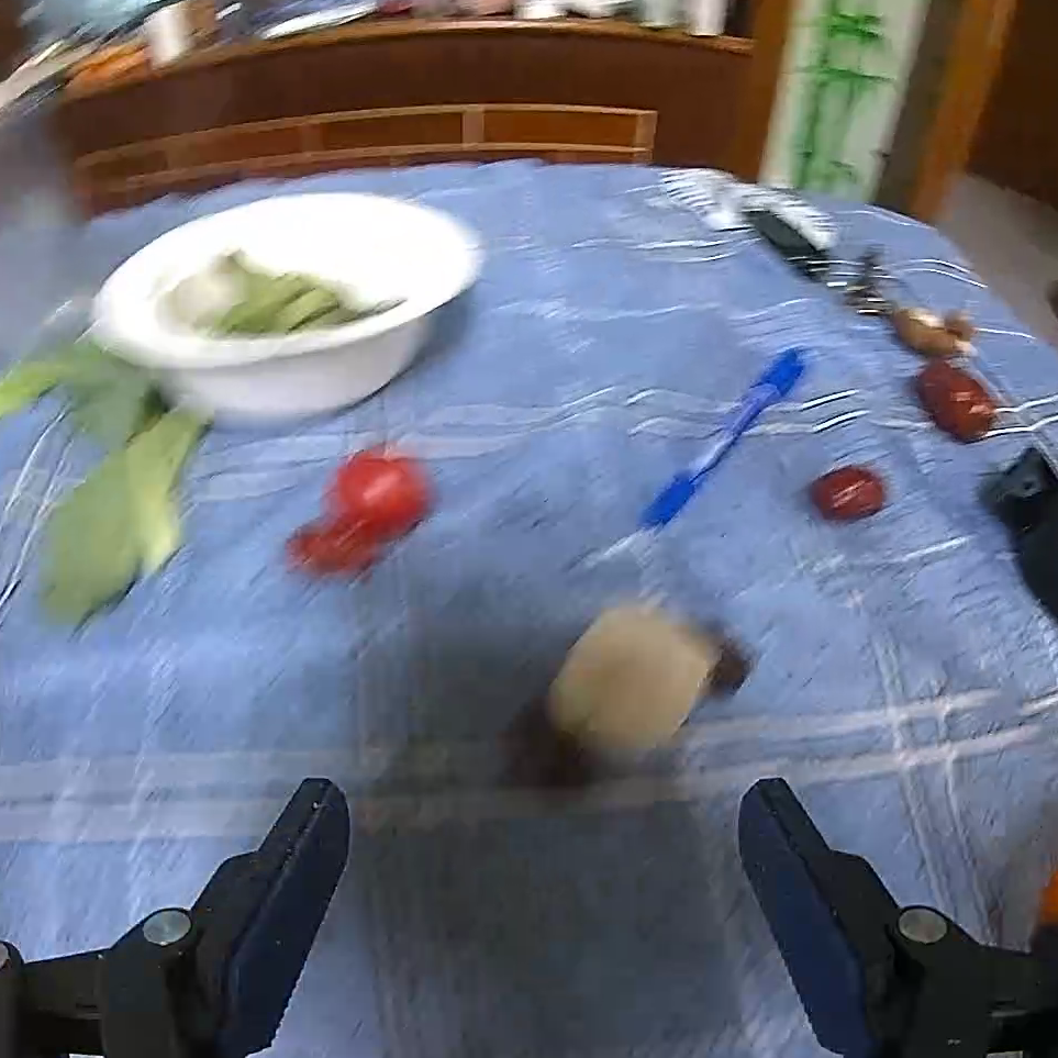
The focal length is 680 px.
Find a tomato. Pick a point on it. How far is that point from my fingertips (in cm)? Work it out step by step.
Where the fingertips would meet: at (544, 784), depth: about 13.1 cm
Tomato: at (380, 486), depth: about 20.7 cm
Forward = object depth - fingertip depth = 20.7 - 13.1 = 7.6 cm
Right of the fingertips: about -5.2 cm
Down from the fingertips: about -7.3 cm
Distance = sqrt(forward^2 + right^2 + down^2) = sqrt(7.6^2 + (-5.2)^2 + (-7.3)^2) = 11.8 cm
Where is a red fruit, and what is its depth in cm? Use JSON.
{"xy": [850, 491], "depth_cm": 22.7}
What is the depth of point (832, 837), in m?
0.171
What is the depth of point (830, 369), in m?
0.287
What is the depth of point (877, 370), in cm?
29.2
